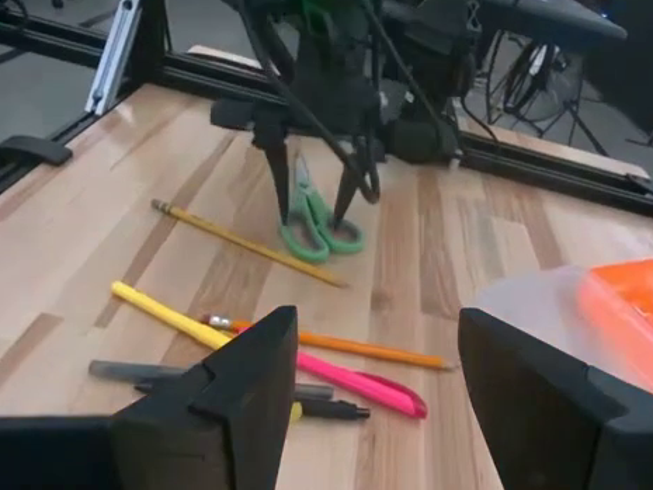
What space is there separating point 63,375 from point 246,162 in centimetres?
29.1

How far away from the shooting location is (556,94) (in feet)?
10.36

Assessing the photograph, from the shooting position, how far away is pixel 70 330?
299mm

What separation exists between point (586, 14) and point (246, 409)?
47.81 inches

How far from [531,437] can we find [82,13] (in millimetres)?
3313

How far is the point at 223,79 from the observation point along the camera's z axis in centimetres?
63.1

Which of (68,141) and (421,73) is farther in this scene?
(421,73)

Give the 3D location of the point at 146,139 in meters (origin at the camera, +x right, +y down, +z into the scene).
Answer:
(-0.192, -0.113, 0.493)

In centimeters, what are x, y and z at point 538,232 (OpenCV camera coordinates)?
(24.5, -1.5, 52.3)

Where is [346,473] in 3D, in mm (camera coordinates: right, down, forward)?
(12, 134, 266)

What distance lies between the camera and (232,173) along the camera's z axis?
479mm

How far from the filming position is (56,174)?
416 millimetres

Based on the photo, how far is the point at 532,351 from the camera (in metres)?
0.08

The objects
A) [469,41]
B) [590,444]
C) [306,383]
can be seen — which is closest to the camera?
[590,444]

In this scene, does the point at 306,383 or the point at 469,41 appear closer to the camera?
the point at 306,383

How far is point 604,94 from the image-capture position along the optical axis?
386.9cm

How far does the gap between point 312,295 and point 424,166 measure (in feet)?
0.95

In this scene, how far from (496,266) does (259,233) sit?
23.6 centimetres

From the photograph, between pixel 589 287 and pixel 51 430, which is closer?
pixel 51 430

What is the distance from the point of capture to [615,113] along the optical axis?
12.488ft

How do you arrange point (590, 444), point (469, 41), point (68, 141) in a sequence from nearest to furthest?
point (590, 444)
point (68, 141)
point (469, 41)

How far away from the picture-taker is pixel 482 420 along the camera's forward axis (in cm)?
9.2

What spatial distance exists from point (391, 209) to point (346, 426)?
0.847 ft
